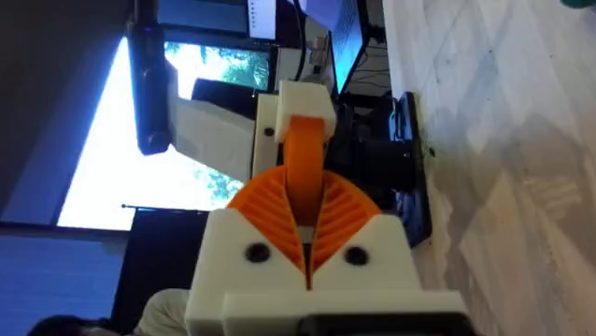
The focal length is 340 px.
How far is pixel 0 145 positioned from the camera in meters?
2.611

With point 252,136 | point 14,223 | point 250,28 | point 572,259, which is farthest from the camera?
point 14,223

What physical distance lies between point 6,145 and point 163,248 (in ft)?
5.575

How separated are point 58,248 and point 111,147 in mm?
831

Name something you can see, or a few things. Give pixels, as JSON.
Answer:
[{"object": "white block", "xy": [303, 106]}]

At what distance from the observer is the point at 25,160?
259.9 centimetres

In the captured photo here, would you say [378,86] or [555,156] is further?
[378,86]

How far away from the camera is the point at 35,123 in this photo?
2711mm

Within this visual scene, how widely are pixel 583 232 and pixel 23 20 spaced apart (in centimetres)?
408.8

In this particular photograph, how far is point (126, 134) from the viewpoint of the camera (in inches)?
111.49

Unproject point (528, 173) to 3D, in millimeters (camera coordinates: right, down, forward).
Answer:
(162, 4, 238)

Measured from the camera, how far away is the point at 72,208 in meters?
2.552

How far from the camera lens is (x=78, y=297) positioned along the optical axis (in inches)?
90.42

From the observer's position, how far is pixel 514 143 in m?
0.254

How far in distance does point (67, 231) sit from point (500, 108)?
2868 mm

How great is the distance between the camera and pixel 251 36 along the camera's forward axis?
2198 mm

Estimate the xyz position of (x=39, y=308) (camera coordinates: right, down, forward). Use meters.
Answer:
(-1.674, 0.909, 2.247)

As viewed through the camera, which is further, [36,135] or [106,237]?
[36,135]
